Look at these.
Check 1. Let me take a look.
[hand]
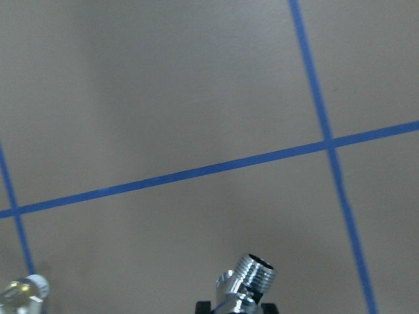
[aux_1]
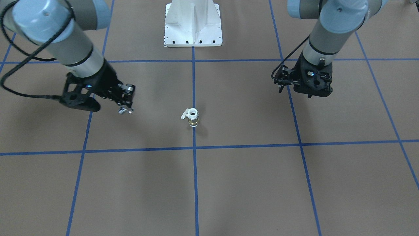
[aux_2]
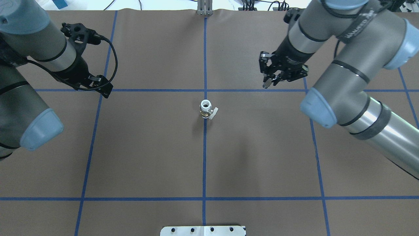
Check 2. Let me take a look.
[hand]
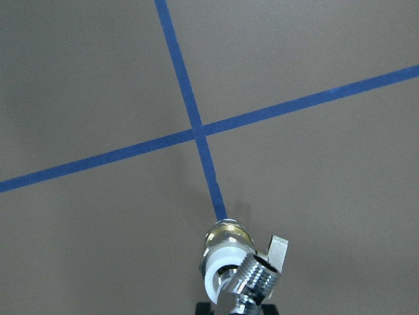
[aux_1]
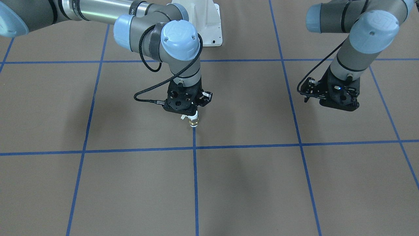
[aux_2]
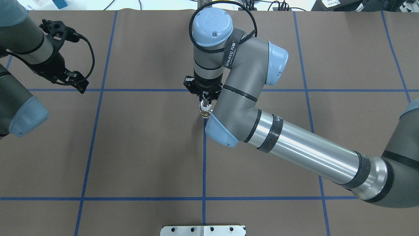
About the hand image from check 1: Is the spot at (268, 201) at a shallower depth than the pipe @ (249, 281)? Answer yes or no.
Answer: No.
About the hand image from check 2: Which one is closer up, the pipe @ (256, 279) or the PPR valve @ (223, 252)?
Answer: The pipe.
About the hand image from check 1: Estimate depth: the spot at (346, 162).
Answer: Around 32.9 cm.
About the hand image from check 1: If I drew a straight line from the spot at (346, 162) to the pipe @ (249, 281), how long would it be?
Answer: Around 24.1 cm.
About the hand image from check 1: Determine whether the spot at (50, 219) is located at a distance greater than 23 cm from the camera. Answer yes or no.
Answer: Yes.
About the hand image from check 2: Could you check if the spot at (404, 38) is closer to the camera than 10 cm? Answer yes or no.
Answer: No.
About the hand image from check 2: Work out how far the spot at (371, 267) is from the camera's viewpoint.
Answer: Around 27.6 cm.
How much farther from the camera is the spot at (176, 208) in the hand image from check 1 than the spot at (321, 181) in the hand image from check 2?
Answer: 8.3 cm.
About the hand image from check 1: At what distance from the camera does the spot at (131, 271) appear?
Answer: Around 36.9 cm.
